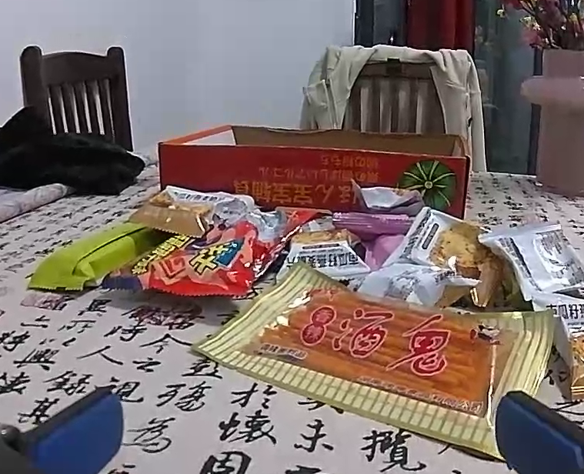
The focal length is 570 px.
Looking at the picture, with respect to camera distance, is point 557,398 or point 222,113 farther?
point 222,113

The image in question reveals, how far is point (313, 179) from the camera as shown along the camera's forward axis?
1.885 feet

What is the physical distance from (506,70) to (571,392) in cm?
219.8

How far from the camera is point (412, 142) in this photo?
0.761m

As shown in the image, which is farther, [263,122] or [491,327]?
[263,122]

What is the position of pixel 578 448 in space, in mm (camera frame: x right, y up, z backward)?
(49, -36, -84)

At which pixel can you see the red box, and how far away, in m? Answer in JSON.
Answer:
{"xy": [309, 160], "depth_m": 0.569}

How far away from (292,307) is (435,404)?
0.115m

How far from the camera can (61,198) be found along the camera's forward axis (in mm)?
682

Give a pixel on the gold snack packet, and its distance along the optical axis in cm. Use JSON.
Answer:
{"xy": [386, 352], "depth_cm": 27.1}

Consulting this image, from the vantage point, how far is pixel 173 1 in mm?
1810

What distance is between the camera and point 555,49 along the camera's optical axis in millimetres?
694

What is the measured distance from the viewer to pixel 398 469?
206 millimetres

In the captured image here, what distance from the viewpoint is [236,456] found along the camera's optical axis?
214 mm

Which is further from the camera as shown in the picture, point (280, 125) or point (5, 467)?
point (280, 125)

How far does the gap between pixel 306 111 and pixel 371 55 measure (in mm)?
253

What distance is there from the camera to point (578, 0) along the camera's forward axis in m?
0.657

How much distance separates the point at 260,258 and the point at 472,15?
149.9cm

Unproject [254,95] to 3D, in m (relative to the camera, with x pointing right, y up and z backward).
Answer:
(-0.146, 0.543, -2.144)
